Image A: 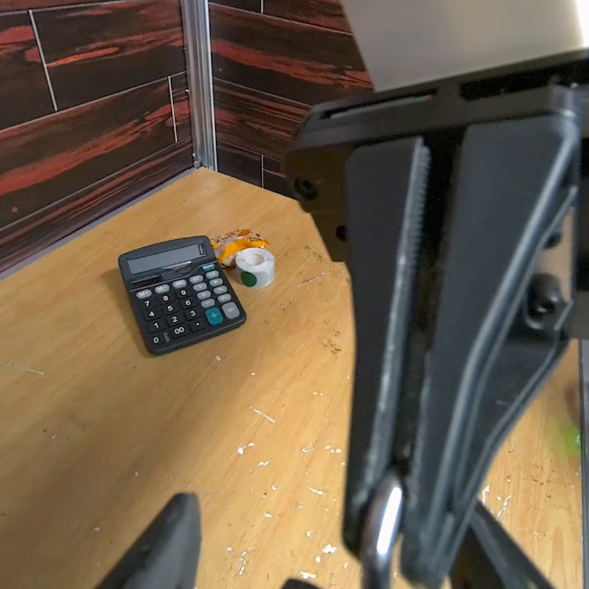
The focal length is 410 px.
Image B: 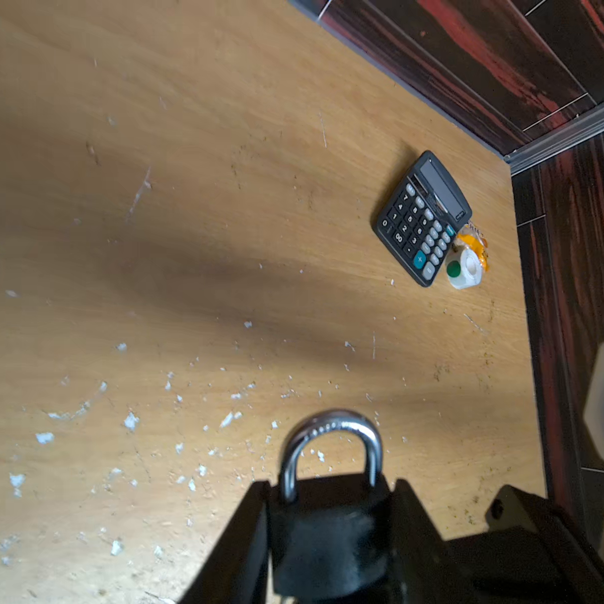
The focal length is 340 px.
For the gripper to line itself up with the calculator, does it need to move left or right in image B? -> Right.
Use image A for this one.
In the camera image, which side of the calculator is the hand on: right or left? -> Right.
